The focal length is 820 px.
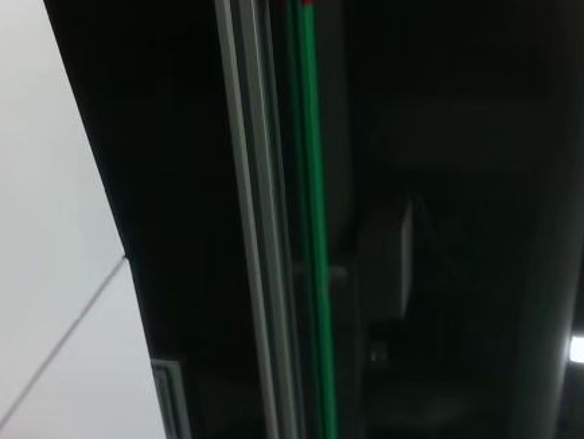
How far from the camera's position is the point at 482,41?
7.946 feet

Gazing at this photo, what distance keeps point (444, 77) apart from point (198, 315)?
4.552ft

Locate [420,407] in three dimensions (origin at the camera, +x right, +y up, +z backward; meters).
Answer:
(0.560, -0.820, -3.549)

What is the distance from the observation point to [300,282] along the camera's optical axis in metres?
2.997

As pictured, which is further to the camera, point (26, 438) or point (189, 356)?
point (189, 356)

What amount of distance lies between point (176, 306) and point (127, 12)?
4.080ft

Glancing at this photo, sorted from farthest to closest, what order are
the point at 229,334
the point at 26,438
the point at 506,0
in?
the point at 229,334, the point at 506,0, the point at 26,438

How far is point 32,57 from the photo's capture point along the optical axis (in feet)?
2.457

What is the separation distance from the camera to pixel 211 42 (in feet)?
8.073

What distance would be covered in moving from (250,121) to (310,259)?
24.96 inches

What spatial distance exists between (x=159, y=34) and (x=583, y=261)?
1.652 m

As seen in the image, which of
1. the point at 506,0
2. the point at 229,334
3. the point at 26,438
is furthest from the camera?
the point at 229,334

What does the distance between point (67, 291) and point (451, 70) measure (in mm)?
1887

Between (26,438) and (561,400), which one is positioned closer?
(26,438)

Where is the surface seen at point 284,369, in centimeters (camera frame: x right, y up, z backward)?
(-2.8, -56.8, -307.2)

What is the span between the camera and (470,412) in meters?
3.487

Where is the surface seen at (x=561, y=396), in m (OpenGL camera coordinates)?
(1.087, -0.715, -3.301)

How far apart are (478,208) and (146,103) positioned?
1163 mm

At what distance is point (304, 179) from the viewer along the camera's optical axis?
8.897 ft

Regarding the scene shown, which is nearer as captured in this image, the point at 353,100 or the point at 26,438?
the point at 26,438

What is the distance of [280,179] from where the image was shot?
2.666m

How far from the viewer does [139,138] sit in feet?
9.058

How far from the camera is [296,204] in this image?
109.29 inches
